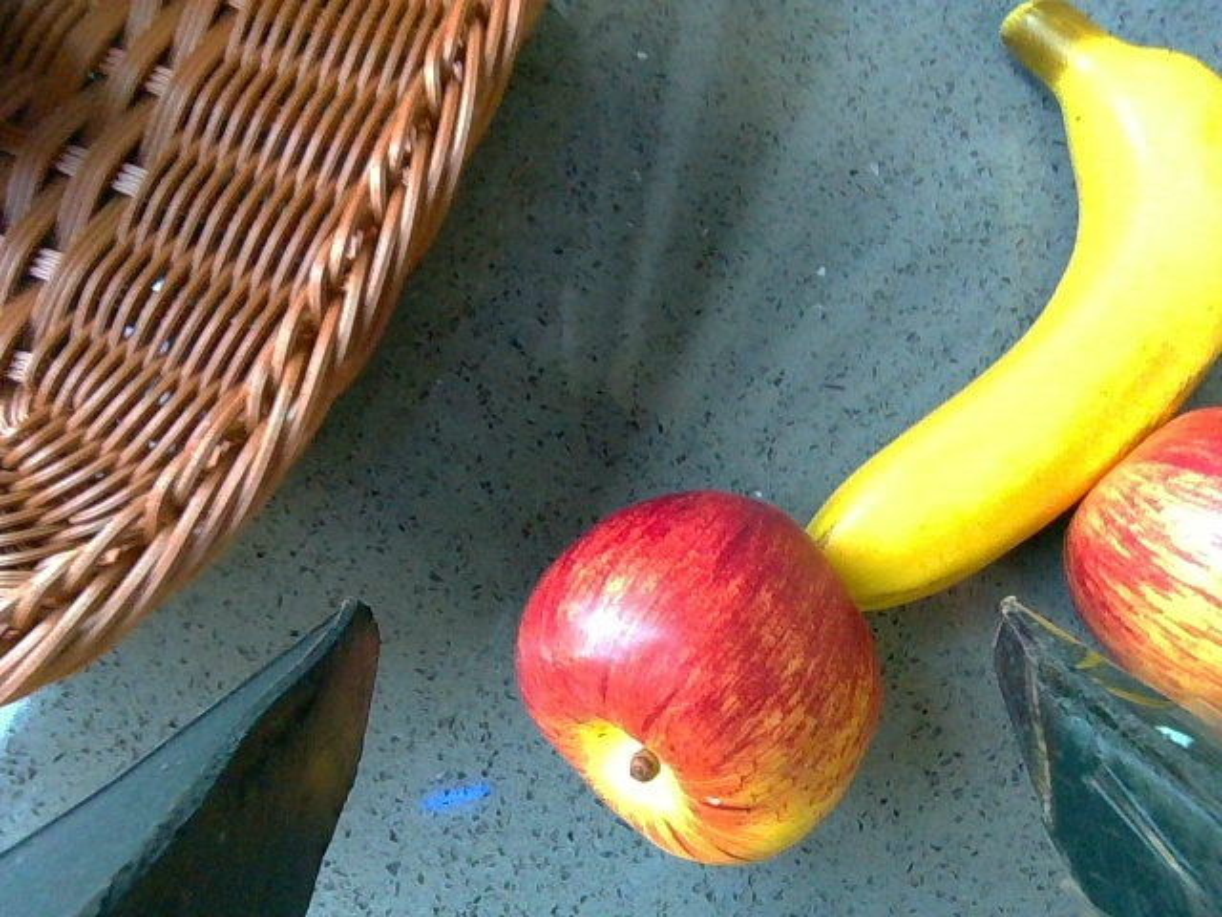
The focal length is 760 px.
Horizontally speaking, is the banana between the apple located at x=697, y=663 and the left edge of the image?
no
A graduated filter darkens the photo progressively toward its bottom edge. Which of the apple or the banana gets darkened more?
the apple
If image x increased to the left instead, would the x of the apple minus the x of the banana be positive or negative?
positive
